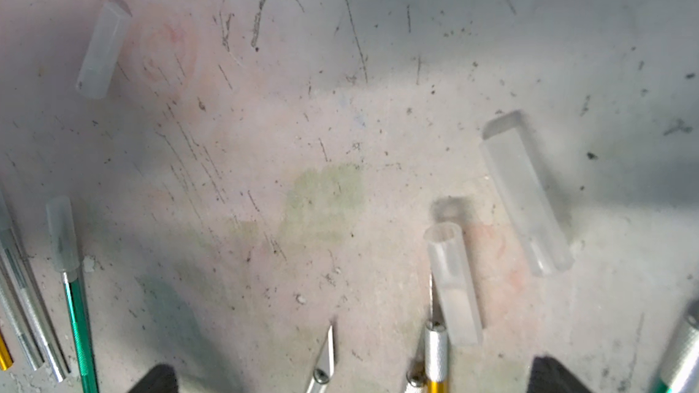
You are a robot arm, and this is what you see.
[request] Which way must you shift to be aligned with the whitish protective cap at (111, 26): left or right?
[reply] Going by the photo, left.
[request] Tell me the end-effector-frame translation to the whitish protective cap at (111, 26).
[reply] Move the gripper 4.2 in to the left, 1.9 in up and 4.9 in forward.
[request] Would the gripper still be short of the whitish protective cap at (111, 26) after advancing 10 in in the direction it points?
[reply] No
